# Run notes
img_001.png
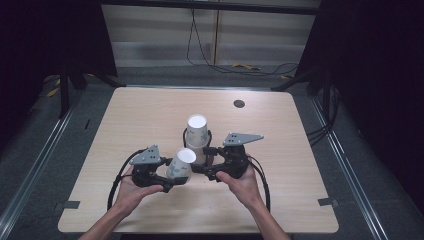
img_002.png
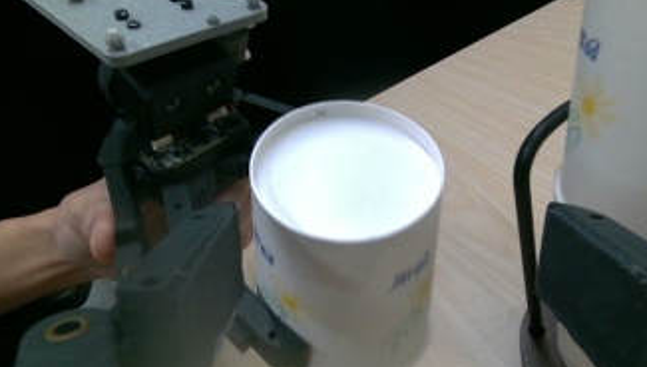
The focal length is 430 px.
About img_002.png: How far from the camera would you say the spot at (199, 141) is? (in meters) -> 0.187m.
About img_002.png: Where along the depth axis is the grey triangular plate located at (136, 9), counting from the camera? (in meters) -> 0.158m.
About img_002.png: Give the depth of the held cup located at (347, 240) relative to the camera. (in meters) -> 0.102m.
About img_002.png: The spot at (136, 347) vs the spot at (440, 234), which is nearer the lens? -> The spot at (136, 347).
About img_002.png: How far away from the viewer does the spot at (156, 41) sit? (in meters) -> 0.149m.
